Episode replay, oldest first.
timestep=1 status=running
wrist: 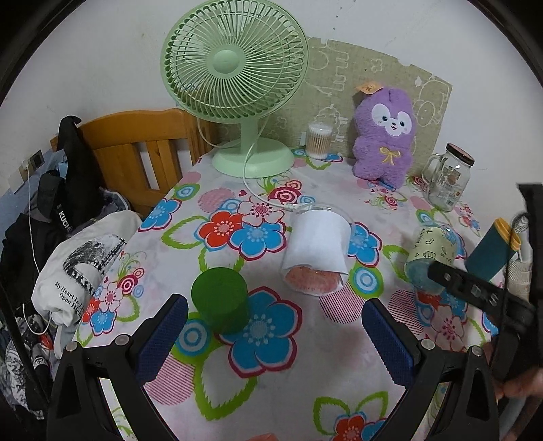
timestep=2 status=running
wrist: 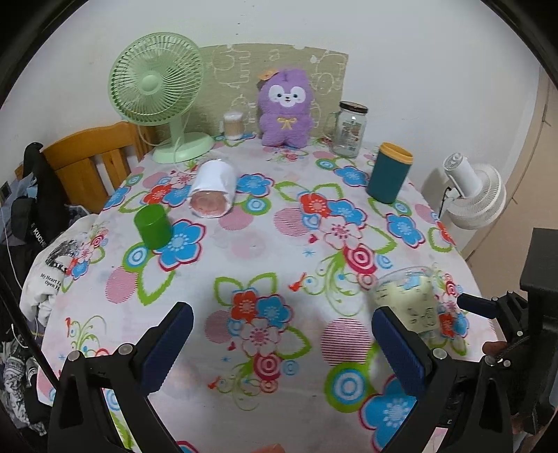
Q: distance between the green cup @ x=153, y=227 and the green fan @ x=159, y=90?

~28.7 cm

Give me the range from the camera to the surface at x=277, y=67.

~44.0 cm

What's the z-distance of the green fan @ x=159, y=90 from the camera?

~29.0 cm

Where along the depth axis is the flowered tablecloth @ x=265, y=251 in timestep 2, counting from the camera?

~28.8 cm

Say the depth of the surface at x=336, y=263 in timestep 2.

~28.1 cm

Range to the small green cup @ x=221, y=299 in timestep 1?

~16.8 cm

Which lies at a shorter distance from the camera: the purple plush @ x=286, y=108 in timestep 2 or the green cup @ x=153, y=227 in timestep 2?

the green cup

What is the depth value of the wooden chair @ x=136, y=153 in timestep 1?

~54.6 cm

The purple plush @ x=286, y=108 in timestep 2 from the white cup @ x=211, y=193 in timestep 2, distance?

~32.6 cm

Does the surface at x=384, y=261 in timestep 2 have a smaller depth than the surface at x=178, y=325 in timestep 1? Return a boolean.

false

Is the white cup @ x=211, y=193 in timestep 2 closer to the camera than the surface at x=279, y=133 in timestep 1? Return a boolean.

true

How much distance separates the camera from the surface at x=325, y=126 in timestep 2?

~58.4 cm

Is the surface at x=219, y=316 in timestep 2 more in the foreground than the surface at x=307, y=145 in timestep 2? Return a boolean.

true

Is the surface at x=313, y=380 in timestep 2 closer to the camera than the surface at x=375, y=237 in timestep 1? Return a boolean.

true

